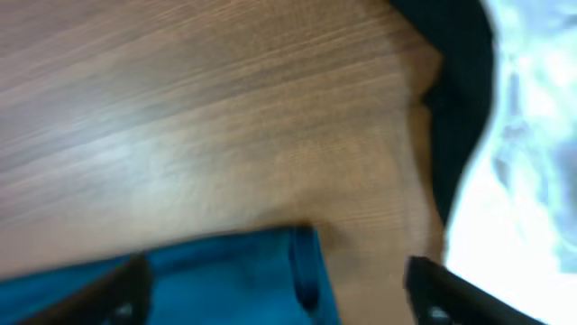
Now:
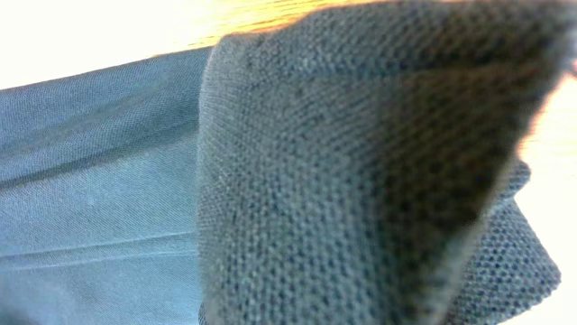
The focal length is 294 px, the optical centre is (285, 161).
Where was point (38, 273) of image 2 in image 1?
out of view
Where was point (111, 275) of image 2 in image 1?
out of view
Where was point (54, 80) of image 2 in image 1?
[91, 259]
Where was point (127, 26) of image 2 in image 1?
[128, 228]
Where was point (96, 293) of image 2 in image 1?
out of view
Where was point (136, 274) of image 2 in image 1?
out of view
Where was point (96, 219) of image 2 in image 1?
out of view
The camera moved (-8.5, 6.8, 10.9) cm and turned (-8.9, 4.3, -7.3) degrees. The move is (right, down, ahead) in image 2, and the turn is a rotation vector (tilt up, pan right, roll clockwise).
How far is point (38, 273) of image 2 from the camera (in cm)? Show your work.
In image 1: out of view, so can't triangulate
Estimated depth ≈ 19.5 cm
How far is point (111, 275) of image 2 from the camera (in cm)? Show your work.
In image 1: out of view, so can't triangulate
Estimated depth ≈ 19.0 cm
